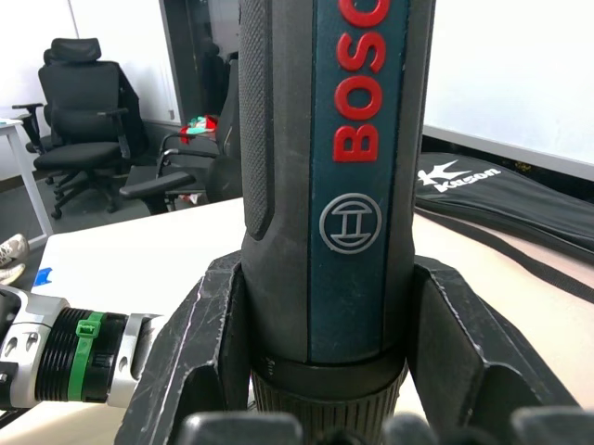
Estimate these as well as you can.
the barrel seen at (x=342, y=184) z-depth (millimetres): 64
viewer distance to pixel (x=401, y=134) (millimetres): 63
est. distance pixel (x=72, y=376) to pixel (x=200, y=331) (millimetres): 209
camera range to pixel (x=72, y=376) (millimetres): 215
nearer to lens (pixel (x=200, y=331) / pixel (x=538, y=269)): pixel (x=200, y=331)
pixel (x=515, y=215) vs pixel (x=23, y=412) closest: pixel (x=23, y=412)
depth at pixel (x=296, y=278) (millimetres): 68
